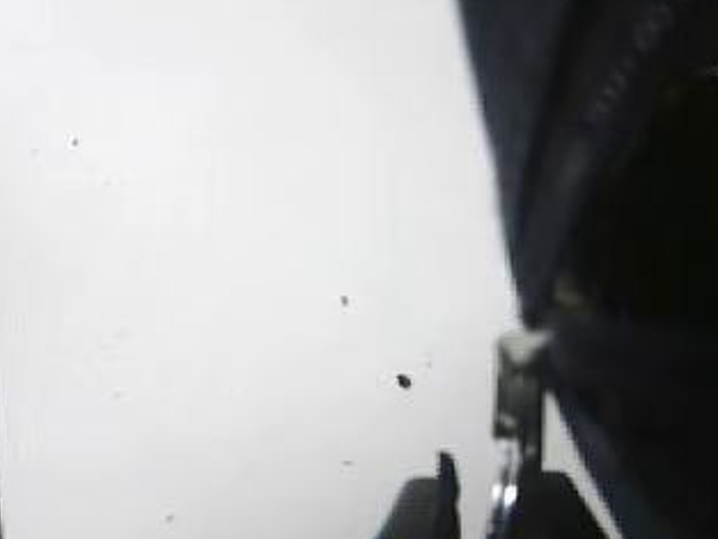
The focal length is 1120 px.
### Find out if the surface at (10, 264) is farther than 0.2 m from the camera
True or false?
true

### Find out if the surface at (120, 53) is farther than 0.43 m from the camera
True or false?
false

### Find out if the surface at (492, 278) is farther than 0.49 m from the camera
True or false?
false

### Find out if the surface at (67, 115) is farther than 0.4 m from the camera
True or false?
false

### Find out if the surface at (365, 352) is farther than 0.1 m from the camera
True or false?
true

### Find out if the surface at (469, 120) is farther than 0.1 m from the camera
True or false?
true

